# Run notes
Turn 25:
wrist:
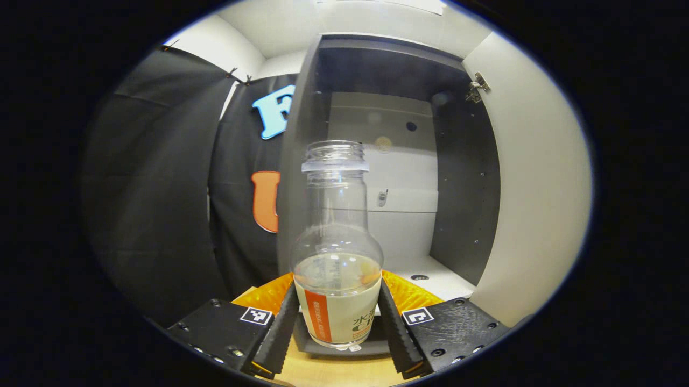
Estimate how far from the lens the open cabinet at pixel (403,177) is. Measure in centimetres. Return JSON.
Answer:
{"value_cm": 46.2}
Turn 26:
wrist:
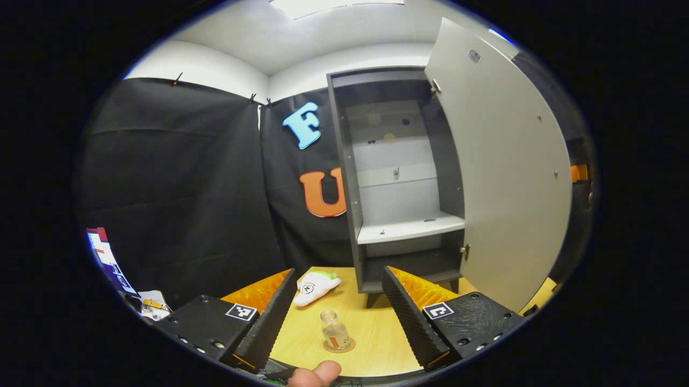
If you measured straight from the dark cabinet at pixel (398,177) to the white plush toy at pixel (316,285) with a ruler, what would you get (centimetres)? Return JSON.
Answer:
{"value_cm": 59.3}
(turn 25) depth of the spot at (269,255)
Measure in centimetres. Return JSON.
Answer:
{"value_cm": 64.4}
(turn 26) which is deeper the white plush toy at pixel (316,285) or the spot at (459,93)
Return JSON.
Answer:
{"value": "white plush toy at pixel (316,285)"}
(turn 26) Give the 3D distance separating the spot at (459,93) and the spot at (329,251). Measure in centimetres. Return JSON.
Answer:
{"value_cm": 100.1}
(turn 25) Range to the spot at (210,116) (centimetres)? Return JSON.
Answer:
{"value_cm": 57.2}
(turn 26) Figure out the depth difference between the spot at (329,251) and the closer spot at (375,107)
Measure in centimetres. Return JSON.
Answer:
{"value_cm": 24.9}
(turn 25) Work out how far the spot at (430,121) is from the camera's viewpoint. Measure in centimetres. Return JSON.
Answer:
{"value_cm": 47.5}
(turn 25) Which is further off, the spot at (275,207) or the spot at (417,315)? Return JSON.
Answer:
{"value": "spot at (275,207)"}
